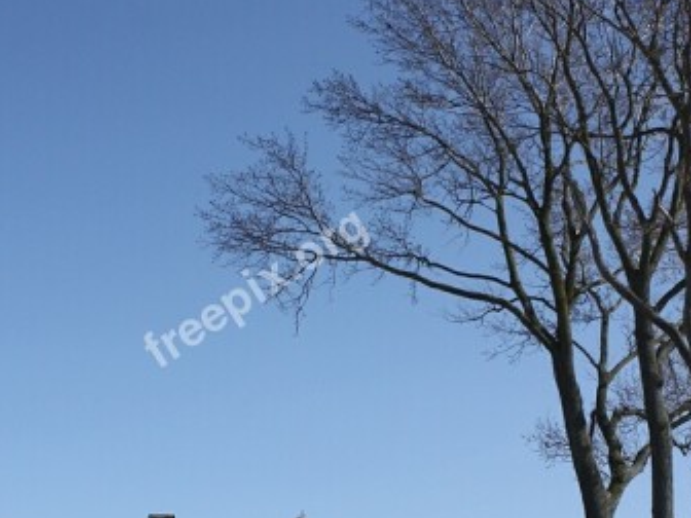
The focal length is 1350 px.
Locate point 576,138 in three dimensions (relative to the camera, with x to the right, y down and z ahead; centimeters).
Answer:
(471, -243, 2786)

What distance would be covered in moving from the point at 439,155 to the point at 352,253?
9.43ft

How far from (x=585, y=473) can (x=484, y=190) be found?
6.69 m

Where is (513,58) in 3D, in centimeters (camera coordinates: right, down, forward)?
(346, -411, 2836)

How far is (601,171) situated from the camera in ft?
92.9

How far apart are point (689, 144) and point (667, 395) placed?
6704 millimetres

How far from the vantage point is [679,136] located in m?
26.1

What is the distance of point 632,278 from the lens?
27.6m

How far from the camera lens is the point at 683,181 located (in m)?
26.3

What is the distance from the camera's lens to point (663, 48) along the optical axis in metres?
26.1

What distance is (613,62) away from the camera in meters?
27.6

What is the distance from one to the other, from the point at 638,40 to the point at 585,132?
8.69ft

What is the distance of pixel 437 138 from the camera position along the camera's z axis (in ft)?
97.0

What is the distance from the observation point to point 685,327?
25900mm

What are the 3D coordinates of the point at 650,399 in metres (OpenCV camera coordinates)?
(6.13, 2.84, 27.05)

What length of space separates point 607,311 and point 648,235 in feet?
12.8

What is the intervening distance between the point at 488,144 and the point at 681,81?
16.8 ft

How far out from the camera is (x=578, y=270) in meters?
30.5
